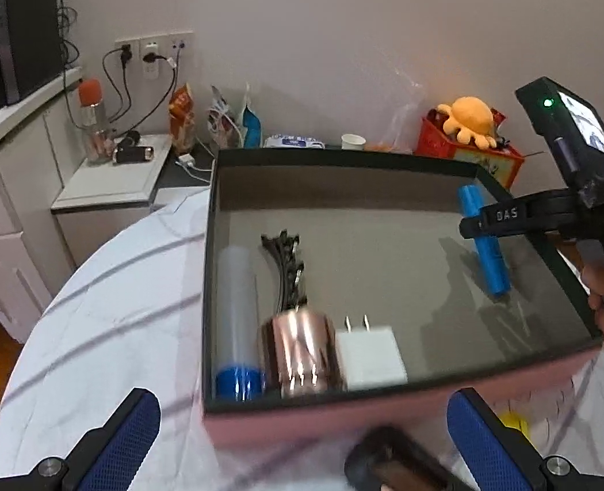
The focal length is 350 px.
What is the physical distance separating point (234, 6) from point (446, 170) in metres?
0.873

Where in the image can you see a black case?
[419, 481]

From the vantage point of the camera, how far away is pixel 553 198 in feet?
0.545

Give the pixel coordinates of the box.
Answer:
(309, 418)

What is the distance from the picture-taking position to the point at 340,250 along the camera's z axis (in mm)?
296

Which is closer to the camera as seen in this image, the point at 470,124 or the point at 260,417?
the point at 260,417

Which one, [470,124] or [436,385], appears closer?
[436,385]

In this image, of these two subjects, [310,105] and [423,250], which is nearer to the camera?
[423,250]

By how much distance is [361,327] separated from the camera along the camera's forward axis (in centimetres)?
23.8

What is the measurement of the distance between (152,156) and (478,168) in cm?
88.7

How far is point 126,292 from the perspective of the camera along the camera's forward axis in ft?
0.791

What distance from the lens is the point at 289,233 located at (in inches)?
12.07

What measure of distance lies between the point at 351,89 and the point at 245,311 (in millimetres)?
1022

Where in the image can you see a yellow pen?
(516, 423)

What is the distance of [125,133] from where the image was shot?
1.015m

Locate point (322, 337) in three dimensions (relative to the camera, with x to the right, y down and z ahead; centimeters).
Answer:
(1.1, 4.8, 18.1)

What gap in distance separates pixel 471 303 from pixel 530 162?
141.5 cm

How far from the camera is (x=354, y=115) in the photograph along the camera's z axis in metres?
1.118

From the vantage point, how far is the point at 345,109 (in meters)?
1.102

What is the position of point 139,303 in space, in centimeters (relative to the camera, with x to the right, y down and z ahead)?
(-11.8, 3.9, 23.6)
